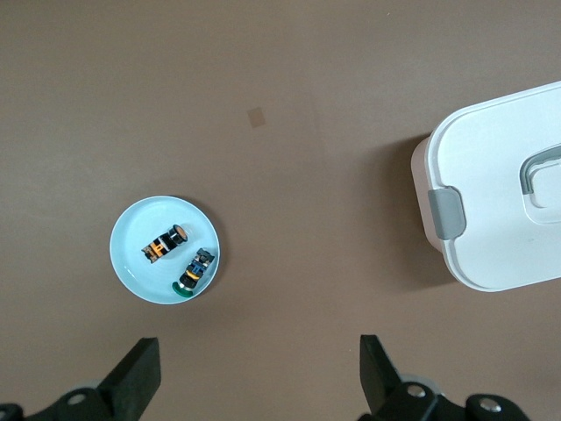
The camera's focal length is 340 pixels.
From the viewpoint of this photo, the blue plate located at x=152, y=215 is 57.5 cm away.
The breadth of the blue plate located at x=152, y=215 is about 18.5 cm.
